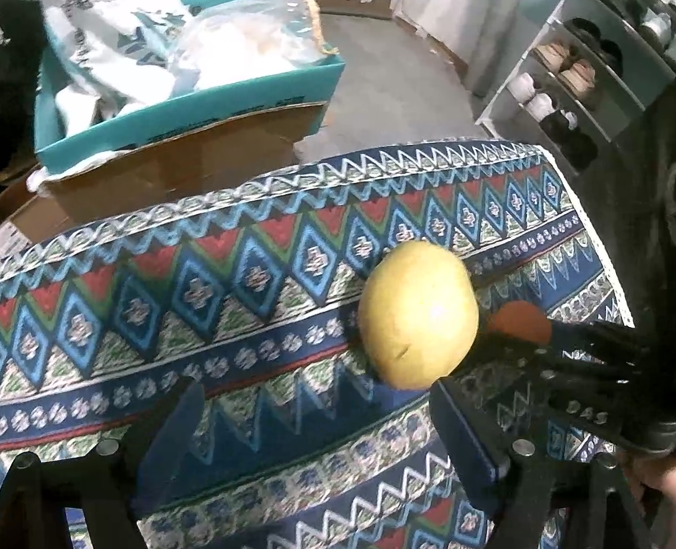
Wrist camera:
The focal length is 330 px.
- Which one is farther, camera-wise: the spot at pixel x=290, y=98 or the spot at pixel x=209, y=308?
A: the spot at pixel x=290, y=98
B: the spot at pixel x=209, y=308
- A
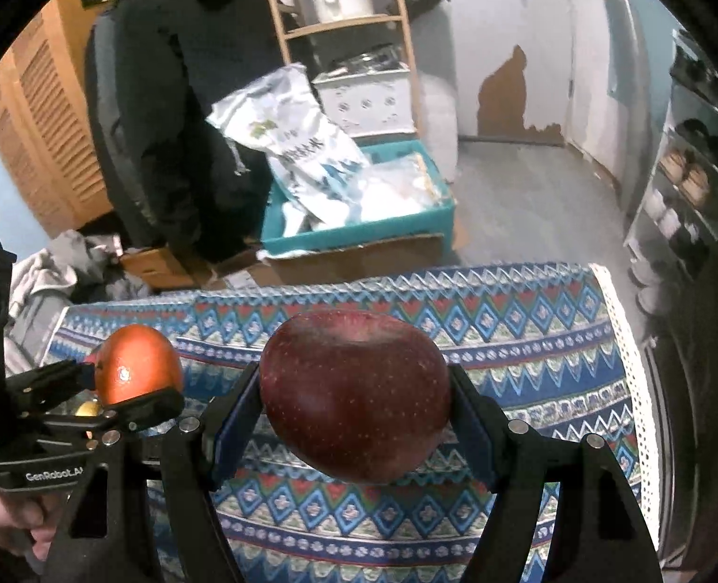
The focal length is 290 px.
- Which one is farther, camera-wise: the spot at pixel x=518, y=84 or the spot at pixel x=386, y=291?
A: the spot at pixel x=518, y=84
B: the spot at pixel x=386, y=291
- A
